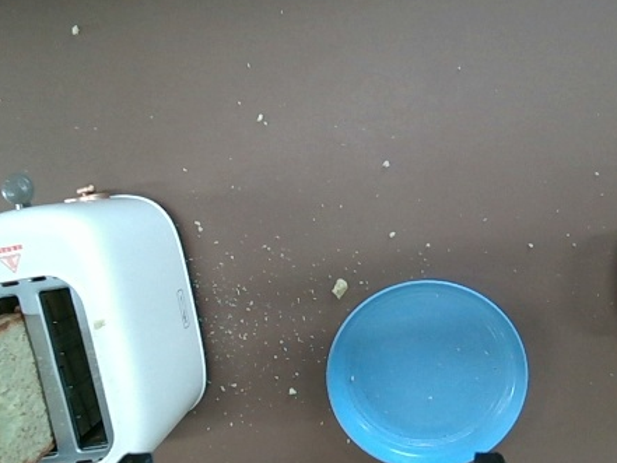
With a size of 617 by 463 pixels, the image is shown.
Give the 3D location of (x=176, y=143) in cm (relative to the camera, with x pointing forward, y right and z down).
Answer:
(55.3, -12.9, -8.7)

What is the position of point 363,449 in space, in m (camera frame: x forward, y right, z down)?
(0.561, 0.058, 0.232)

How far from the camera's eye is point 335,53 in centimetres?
52.4

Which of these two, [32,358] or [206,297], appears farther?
[206,297]

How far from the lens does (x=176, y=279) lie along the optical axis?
0.524m

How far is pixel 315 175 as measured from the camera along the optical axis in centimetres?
53.8

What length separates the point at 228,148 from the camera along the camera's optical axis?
21.53 inches

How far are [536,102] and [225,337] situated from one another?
15.21 inches

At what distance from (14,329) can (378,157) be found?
34.0cm

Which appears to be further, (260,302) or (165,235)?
(260,302)

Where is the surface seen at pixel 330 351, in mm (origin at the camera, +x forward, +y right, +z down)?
(528, 22, 119)

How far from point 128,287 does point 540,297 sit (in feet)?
1.254

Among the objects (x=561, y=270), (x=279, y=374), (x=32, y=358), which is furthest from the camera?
(x=279, y=374)

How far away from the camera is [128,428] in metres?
0.416

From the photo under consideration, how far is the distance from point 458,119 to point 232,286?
27.8 cm

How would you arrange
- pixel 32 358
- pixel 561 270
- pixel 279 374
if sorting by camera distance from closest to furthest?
pixel 32 358 < pixel 561 270 < pixel 279 374

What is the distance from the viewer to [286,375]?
563mm

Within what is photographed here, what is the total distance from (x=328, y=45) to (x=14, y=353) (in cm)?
37.3

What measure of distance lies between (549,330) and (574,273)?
0.063 metres

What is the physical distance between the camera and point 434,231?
52.8 centimetres

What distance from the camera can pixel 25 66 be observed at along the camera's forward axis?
0.564 meters

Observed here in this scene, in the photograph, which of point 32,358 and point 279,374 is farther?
point 279,374

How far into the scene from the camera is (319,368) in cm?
55.8
